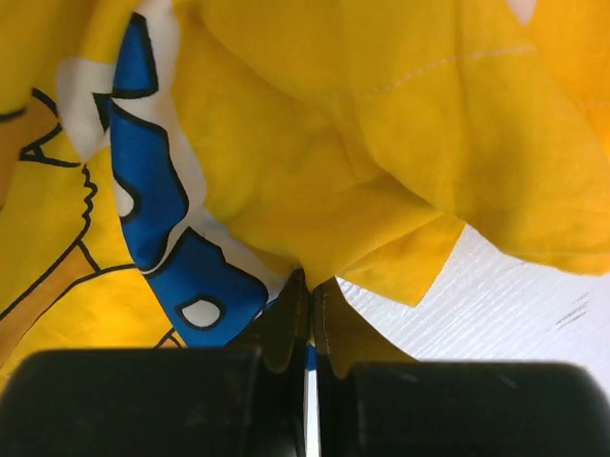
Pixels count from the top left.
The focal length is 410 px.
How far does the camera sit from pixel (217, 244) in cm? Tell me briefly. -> Looks like 13.3 centimeters.
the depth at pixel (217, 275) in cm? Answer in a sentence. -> It's about 13.2 centimeters away.
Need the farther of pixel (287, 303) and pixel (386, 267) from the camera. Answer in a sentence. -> Pixel (386, 267), it's more distant.
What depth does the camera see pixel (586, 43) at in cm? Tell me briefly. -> Maybe 10.8 centimeters.
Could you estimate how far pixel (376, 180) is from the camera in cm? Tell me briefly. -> Looks like 12.4 centimeters.
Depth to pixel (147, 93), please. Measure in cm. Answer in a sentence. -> It's 10.7 centimeters away.
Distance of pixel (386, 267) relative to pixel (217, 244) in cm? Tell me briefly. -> Looks like 5.8 centimeters.
